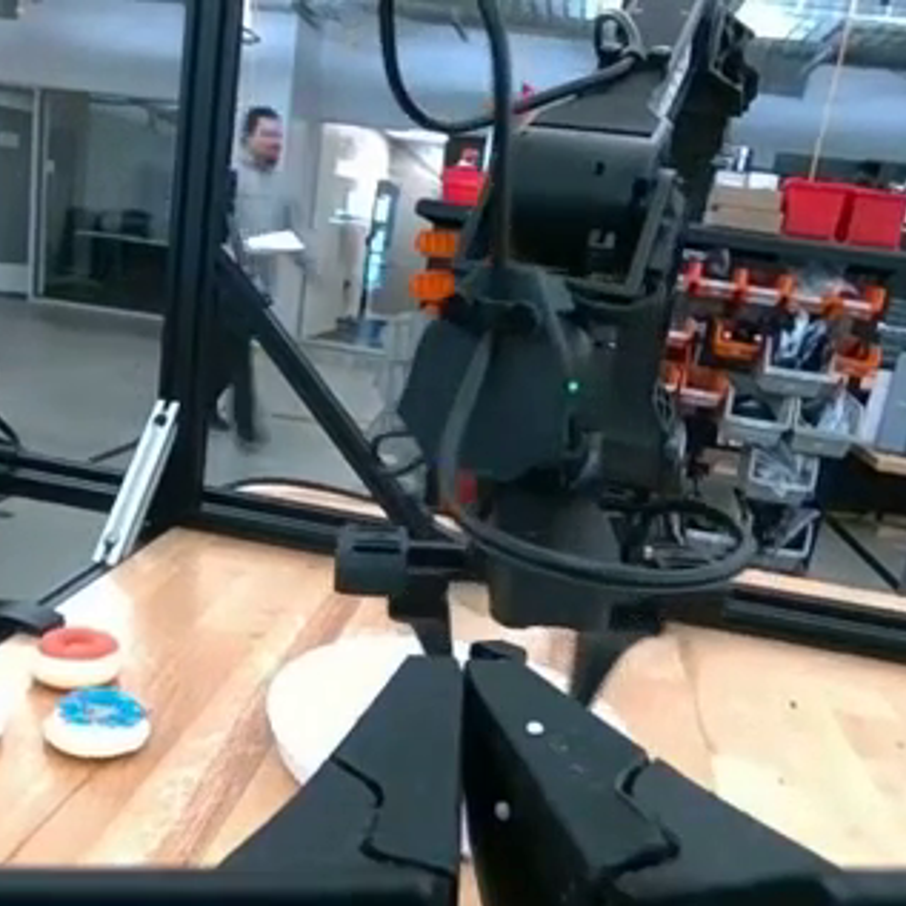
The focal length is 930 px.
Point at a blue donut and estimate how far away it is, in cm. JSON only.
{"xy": [98, 710], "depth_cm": 45.3}
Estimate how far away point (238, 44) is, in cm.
68.1
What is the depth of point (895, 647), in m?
0.690
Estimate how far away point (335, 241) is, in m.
4.313
